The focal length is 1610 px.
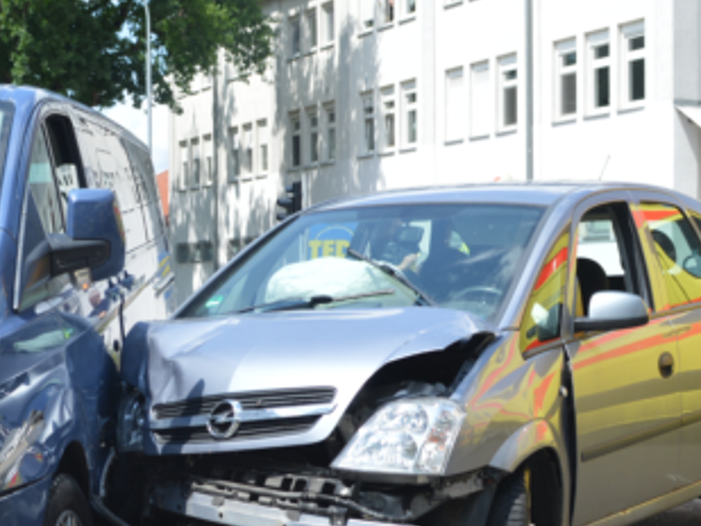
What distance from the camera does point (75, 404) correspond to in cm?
578

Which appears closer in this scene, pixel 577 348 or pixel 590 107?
pixel 577 348

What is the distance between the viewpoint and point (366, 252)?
703 cm

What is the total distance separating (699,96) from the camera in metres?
34.1

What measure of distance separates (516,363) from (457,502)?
0.70 m

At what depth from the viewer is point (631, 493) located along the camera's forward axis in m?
7.25

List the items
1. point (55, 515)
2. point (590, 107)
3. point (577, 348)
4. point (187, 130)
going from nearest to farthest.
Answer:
1. point (55, 515)
2. point (577, 348)
3. point (590, 107)
4. point (187, 130)

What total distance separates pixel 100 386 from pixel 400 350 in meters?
1.24

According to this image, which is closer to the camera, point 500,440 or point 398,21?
point 500,440

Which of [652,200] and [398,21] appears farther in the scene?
[398,21]

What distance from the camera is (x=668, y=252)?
8.10 metres

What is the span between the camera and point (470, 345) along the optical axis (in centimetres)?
604

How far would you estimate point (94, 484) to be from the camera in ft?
19.4

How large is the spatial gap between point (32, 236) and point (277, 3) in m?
47.8

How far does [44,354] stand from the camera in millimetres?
5542

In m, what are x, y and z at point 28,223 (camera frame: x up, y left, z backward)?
(0.15, 1.16, -5.78)

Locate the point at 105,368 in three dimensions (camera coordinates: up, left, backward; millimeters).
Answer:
(-417, 969, -6332)

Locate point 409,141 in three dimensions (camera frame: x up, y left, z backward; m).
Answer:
(3.28, -1.57, -44.44)

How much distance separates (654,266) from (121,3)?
107 ft

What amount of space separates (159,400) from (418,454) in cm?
105

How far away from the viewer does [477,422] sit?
5.70 m

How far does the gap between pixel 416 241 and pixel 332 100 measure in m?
42.6

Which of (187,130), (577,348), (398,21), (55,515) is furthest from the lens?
(187,130)
